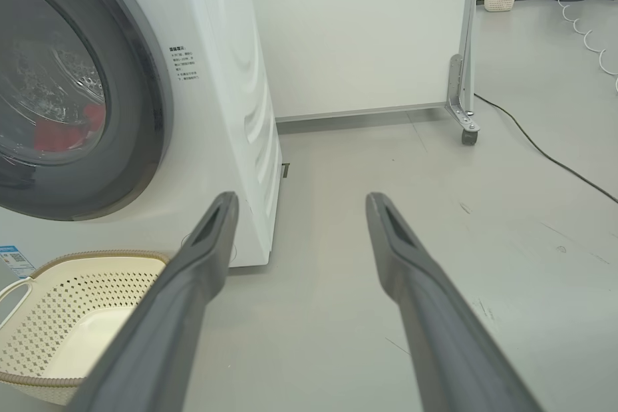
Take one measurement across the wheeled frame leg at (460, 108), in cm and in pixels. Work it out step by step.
True size ≈ 25.0 cm
Edges: (449, 65), (469, 144)
Apparent size = √((469 - 449)² + (144 - 65)²) = 81 px
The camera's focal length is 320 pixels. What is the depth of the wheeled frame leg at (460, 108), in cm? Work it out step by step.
Depth = focal length × true size / apparent size = 320 × 25.0 / 81 = 98.8 cm
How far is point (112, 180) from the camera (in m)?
0.514
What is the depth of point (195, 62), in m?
0.434
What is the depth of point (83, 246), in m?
0.646
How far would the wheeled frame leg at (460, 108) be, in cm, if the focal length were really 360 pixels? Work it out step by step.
Depth = focal length × true size / apparent size = 360 × 25.0 / 81 = 111.1 cm
